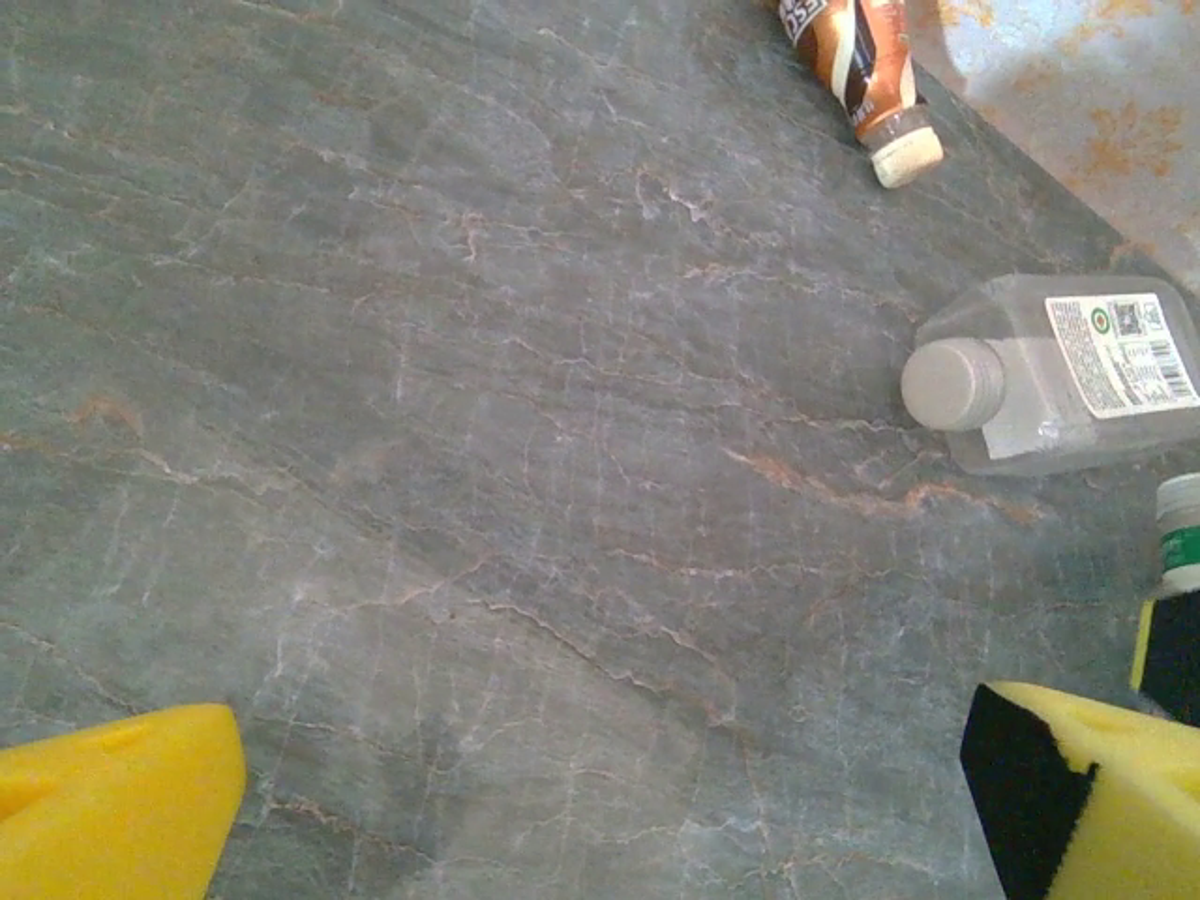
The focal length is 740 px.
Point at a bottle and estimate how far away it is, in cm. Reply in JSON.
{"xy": [1043, 374], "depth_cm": 31.1}
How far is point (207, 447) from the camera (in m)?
0.228
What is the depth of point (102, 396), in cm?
22.1
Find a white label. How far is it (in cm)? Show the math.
Location: (1114, 338)
Edges: (1099, 297), (1146, 412)
Apparent span = √((1146 - 1099)² + (412 - 297)²) = 124 px
True span ≈ 5.7 cm
Distance from the camera = focal length · true span / apparent span = 740 · 5.7 / 124 = 34.0 cm
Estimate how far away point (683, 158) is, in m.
0.345
